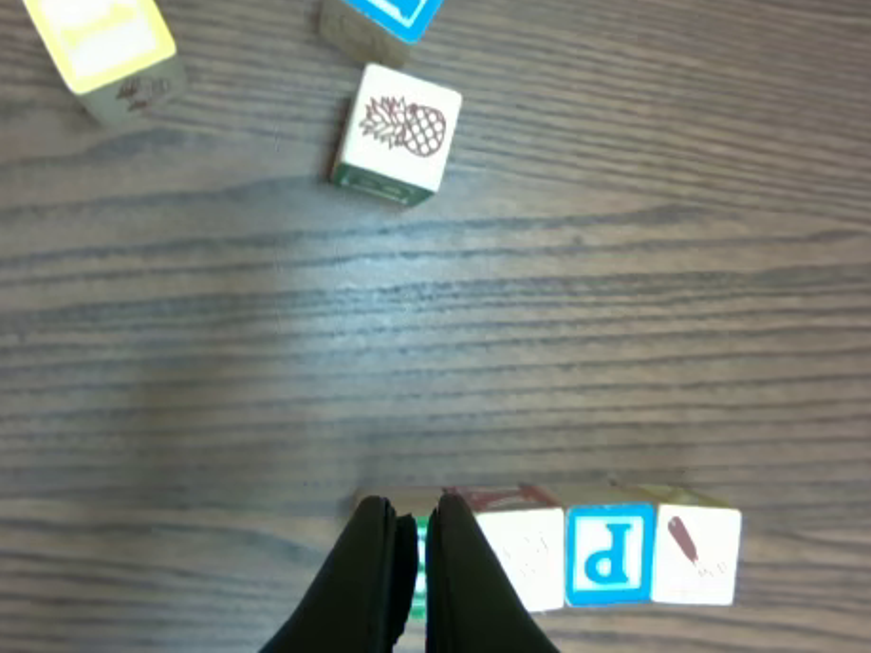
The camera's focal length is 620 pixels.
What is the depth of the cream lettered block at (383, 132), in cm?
18.1
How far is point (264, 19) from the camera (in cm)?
20.1
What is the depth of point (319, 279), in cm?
20.4
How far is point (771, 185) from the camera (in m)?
0.238
